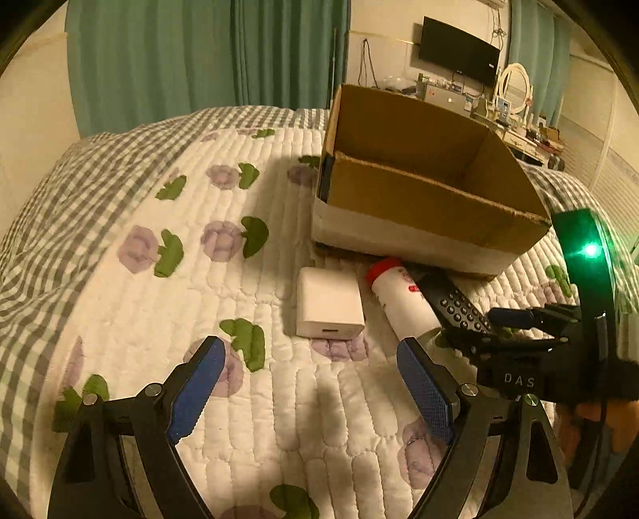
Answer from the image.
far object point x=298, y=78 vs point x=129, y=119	Point x=298, y=78
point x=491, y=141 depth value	228 mm
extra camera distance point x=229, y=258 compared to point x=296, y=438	85 mm
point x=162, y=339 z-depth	144 mm
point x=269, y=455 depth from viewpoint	114 mm
